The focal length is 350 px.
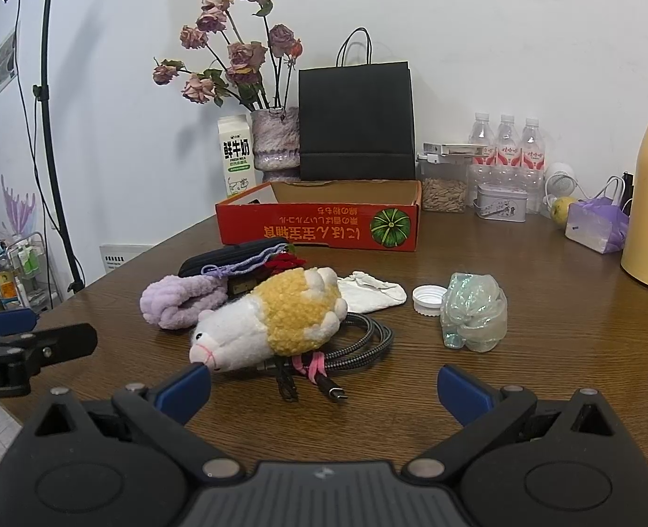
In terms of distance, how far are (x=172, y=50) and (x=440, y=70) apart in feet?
2.583

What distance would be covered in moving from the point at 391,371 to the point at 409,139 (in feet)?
1.799

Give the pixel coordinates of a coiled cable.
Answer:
[366,344]

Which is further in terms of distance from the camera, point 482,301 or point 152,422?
point 482,301

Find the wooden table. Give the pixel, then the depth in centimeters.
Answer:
(534, 367), 24.6 centimeters

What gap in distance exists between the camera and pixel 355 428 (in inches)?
8.34

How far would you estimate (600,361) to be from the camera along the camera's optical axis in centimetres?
23.6

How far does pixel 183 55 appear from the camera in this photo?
864 mm

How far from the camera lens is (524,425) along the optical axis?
0.236 ft

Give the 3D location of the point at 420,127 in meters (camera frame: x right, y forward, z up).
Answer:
(0.230, 0.768, 0.327)

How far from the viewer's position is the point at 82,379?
26.3 centimetres

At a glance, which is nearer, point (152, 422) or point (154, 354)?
point (152, 422)

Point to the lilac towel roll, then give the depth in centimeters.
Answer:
[179,301], 32.2 centimeters

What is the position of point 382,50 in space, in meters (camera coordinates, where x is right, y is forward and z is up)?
(0.138, 0.722, 0.515)

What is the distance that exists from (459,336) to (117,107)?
127.8 centimetres

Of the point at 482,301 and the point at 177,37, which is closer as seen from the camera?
the point at 482,301

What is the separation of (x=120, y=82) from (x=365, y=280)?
1162 mm

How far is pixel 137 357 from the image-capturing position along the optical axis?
0.968 ft

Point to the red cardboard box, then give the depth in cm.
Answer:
(319,226), 52.7 cm

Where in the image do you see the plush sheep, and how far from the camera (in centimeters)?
(273,318), 23.1 centimeters

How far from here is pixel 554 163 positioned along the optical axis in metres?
0.667

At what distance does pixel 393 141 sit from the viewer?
691 mm
